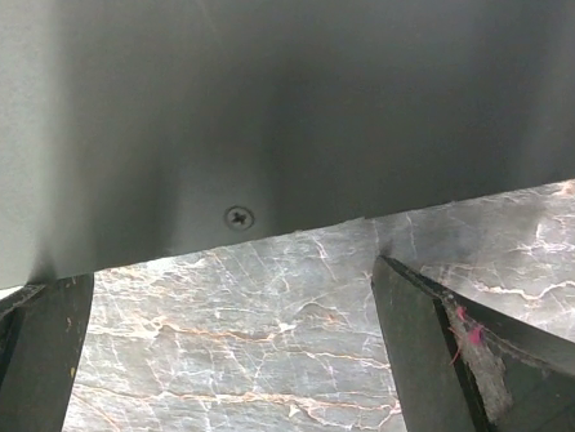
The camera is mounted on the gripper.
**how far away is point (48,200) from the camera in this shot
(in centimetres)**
It's about 9.7 centimetres away.

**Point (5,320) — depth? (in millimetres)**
94 millimetres from the camera.

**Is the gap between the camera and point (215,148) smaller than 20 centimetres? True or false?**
true

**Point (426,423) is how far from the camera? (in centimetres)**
11.6 centimetres, roughly.

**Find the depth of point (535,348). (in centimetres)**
It's about 8.5 centimetres away.

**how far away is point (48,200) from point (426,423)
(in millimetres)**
Approximately 94 millimetres.

